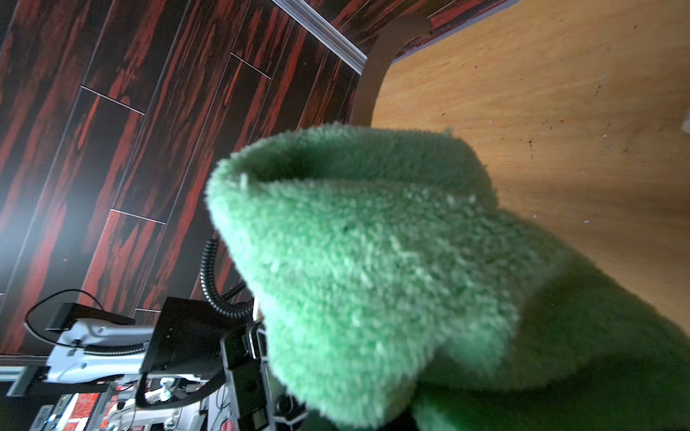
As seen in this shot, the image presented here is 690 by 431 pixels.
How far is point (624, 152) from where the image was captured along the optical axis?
9.46 inches

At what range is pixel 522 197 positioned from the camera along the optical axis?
30.4cm

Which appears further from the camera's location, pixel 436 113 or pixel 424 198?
pixel 436 113

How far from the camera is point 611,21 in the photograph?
11.27 inches

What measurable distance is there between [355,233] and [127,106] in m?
0.752

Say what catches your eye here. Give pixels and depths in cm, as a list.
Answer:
- rag (373,261): 4.8 cm

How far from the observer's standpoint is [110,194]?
570 mm

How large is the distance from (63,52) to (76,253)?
401 millimetres

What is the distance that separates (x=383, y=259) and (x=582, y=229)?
308mm

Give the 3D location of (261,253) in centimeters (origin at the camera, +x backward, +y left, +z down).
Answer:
(-5.1, 1.8, 0.8)

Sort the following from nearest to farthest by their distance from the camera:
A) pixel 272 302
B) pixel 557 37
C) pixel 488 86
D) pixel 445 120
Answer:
pixel 272 302
pixel 557 37
pixel 488 86
pixel 445 120

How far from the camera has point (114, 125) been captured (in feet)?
1.791

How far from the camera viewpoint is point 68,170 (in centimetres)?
52.4

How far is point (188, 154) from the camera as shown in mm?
632

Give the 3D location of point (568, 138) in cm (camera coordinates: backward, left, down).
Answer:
(-28.5, -26.0, -8.4)

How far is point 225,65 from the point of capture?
24.79 inches

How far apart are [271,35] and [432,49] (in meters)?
0.433

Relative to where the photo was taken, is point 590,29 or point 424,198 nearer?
point 424,198
